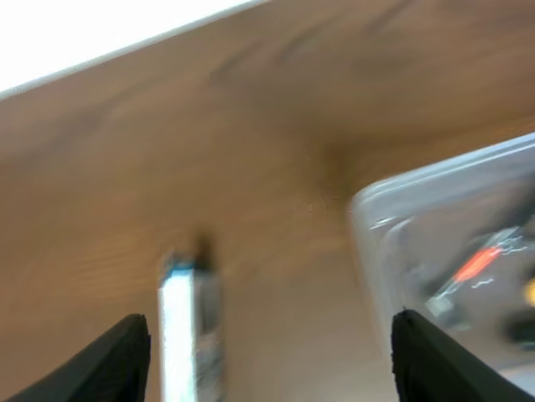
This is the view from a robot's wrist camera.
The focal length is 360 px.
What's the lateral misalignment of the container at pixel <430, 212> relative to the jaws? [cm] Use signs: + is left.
-14.7

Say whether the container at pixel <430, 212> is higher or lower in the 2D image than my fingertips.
higher

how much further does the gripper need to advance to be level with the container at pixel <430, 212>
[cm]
25.0

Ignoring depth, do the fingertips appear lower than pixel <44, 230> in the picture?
yes

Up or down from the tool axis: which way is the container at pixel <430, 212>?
down

